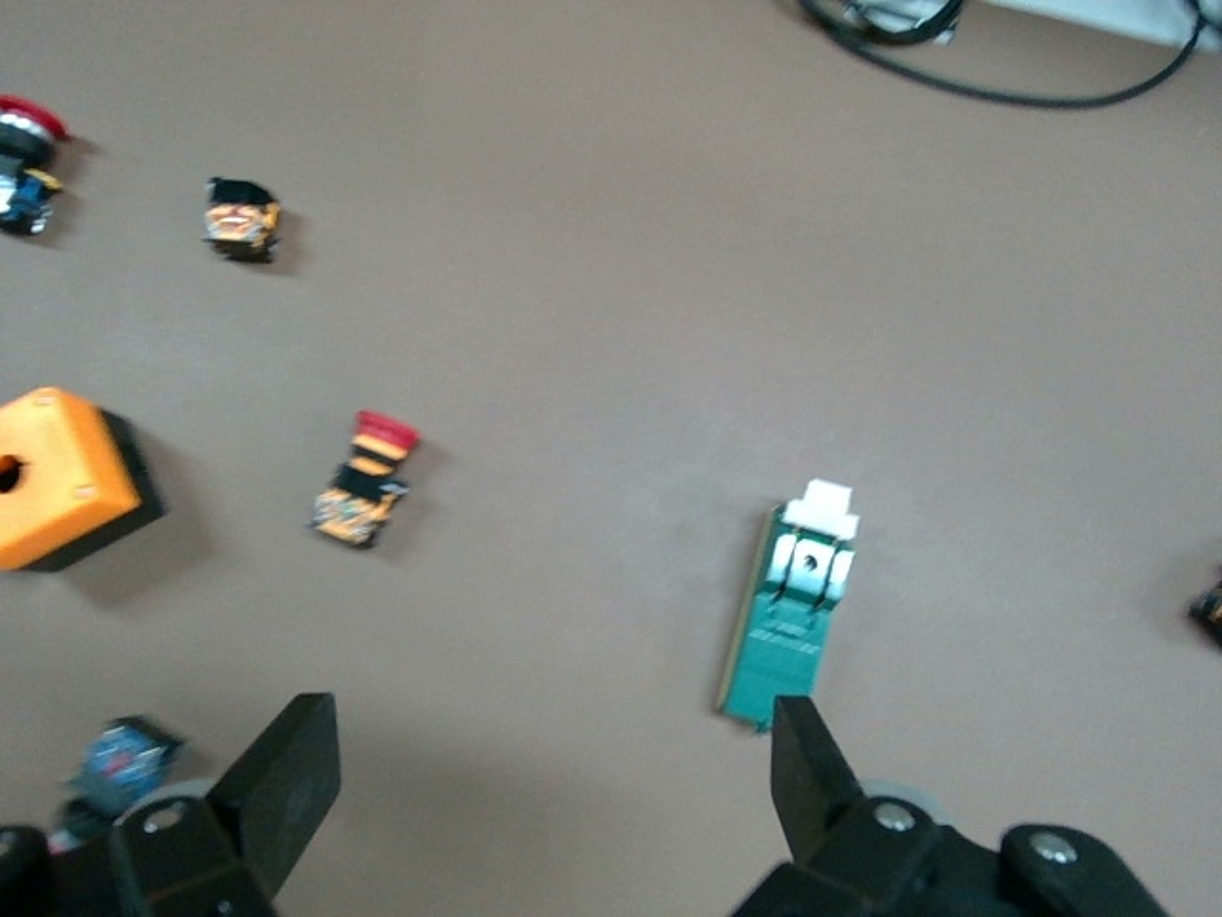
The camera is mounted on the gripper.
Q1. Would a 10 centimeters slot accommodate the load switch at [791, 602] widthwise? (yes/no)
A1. yes

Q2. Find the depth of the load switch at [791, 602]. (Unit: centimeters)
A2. 40.5 centimeters

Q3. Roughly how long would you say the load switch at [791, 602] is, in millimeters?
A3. 139 millimeters

